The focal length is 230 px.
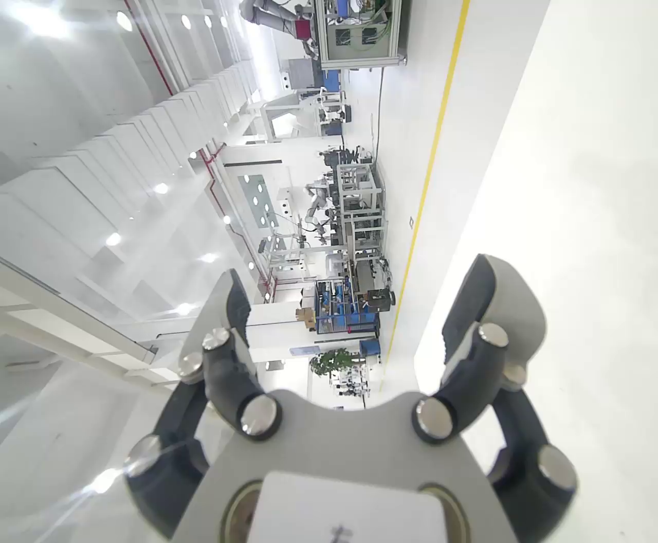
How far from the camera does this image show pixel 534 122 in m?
0.255

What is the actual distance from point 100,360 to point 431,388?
5.717 meters

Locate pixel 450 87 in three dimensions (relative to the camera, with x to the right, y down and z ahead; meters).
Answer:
(0.744, -1.218, 1.671)

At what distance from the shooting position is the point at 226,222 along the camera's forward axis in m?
5.751

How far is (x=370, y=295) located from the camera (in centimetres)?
443.7

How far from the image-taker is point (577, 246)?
0.219m

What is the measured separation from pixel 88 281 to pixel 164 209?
1601 millimetres

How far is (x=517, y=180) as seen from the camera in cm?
28.5

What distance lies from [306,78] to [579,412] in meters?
5.228

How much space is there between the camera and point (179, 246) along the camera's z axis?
4.523 meters

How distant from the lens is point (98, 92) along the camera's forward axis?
2.842 m

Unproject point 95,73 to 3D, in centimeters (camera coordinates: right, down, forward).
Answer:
(-310.0, -220.9, 277.9)

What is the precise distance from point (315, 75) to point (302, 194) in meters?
2.579

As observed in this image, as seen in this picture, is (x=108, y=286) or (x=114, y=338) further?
(x=114, y=338)

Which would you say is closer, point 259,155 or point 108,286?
point 108,286

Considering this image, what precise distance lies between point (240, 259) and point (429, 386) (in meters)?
6.616

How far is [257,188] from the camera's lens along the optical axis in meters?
5.961

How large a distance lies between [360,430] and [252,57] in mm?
6538

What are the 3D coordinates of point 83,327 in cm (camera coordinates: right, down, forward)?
(-378.0, 104.3, 325.4)

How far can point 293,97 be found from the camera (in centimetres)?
467.0

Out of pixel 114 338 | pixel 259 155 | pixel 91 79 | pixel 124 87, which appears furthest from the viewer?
pixel 259 155

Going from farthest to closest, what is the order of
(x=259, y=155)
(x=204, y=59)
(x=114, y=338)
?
(x=259, y=155) > (x=204, y=59) > (x=114, y=338)

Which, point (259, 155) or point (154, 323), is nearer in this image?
point (154, 323)
